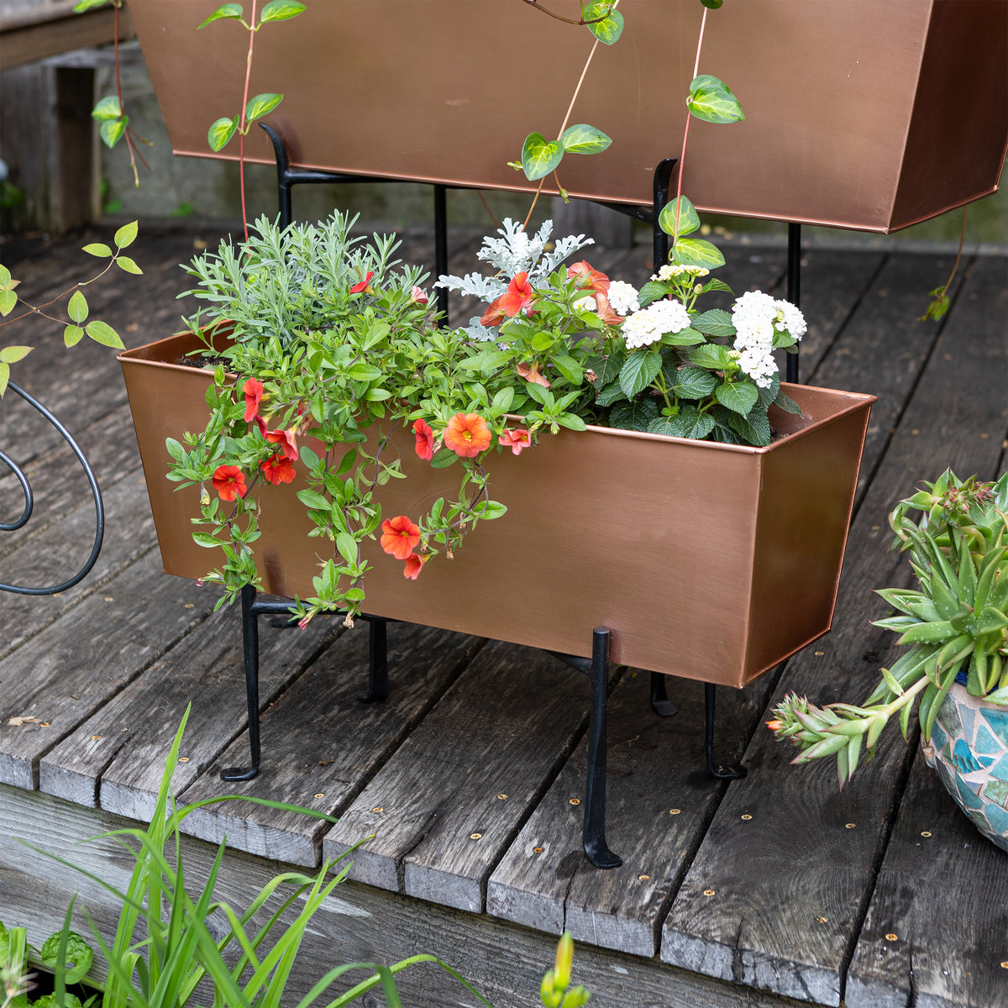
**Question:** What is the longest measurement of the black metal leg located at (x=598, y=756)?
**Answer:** My estimate is 0.19 meters.

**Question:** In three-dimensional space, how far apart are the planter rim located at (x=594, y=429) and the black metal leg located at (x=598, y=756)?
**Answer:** That's roughly 0.27 meters.

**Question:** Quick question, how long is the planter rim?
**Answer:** 0.59 meters.

